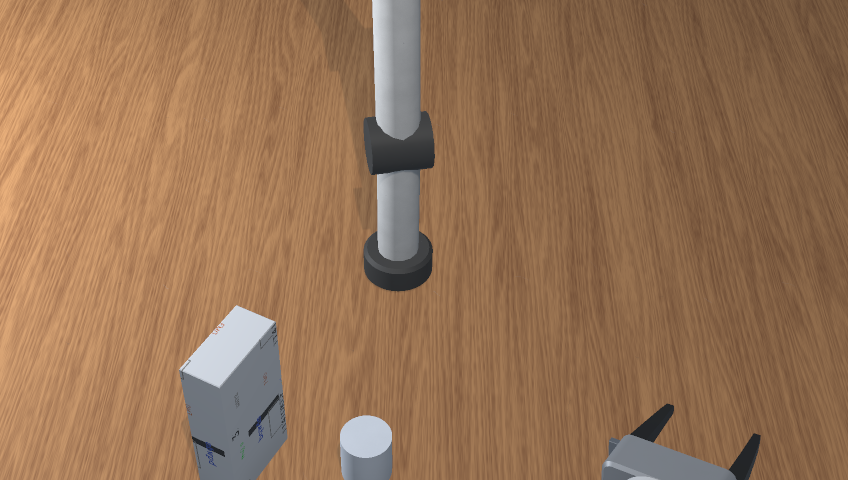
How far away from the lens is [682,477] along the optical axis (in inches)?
36.37

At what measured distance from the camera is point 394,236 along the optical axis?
1279 millimetres

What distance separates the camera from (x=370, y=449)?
1099mm

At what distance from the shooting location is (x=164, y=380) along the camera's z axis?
4.007 ft

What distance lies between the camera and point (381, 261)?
130.4 cm

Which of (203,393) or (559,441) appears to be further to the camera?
(559,441)

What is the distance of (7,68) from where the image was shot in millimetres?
1611

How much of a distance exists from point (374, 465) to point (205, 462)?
156 millimetres

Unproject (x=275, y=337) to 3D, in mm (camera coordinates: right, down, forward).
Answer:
(-134, 88, 1063)

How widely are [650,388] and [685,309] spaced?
12.5 cm

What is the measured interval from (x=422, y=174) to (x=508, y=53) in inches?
11.42

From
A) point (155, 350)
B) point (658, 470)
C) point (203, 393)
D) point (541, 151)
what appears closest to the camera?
point (658, 470)

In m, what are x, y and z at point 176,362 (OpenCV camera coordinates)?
(-0.259, 0.128, 1.239)

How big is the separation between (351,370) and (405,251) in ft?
0.488

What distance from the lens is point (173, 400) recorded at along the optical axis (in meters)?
1.203

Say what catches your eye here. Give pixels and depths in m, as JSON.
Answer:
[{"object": "box", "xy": [235, 398], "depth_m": 1.031}]

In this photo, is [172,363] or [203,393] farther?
[172,363]

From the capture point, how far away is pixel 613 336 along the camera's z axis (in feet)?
4.188
